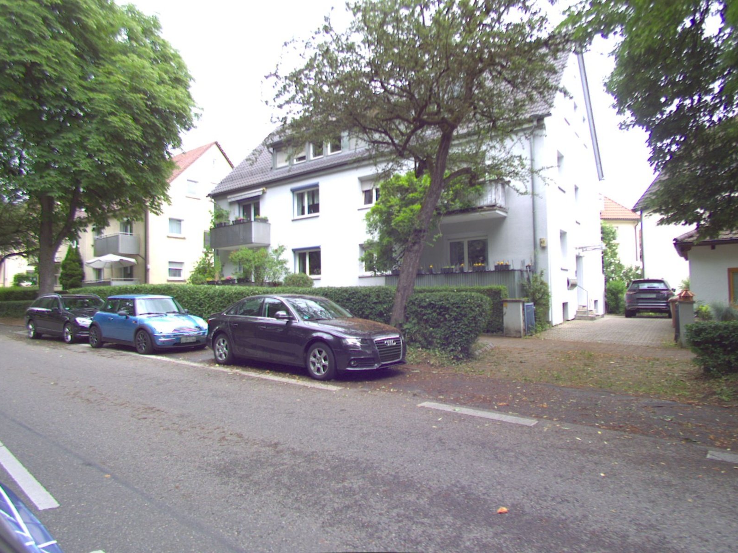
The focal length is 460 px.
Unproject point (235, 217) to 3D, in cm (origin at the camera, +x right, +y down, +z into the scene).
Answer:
(-713, -308, 2482)

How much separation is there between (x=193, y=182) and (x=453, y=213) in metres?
23.5

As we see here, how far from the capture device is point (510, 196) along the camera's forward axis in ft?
52.6

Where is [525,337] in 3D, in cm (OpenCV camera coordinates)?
(436, 164, 1278)

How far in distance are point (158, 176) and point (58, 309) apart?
8.83 meters

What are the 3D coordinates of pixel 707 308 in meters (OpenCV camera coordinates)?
(8.39, 0.76, 11.30)

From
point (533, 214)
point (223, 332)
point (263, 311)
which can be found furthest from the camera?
point (533, 214)

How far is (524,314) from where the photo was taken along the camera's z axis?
1296cm

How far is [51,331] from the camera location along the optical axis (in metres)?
14.5

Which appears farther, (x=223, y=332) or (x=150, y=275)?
(x=150, y=275)

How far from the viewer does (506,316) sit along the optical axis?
42.8ft

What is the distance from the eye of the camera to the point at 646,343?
434 inches

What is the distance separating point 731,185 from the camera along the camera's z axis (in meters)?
7.60

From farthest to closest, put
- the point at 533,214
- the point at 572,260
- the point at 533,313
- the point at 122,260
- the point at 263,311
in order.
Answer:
the point at 122,260 → the point at 572,260 → the point at 533,214 → the point at 533,313 → the point at 263,311

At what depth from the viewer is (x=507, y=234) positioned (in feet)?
52.8

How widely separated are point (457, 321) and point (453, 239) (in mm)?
8822

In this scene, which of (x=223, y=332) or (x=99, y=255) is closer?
(x=223, y=332)

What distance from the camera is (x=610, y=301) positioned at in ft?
99.0

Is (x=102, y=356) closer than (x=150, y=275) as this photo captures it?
Yes

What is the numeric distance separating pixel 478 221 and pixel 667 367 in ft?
31.0

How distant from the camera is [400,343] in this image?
25.8ft

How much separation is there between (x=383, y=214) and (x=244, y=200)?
1080 cm

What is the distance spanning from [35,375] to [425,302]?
24.4 ft
